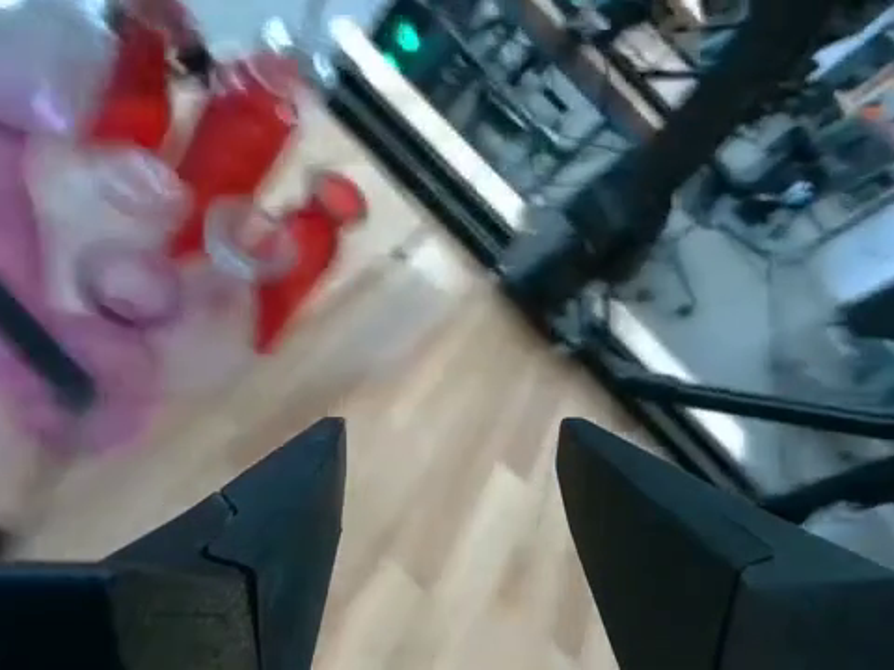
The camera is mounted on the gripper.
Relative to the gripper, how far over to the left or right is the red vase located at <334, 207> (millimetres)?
Approximately 48 millimetres to the left.
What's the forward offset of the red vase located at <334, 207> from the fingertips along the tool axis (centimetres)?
That'd be 22.3 centimetres.
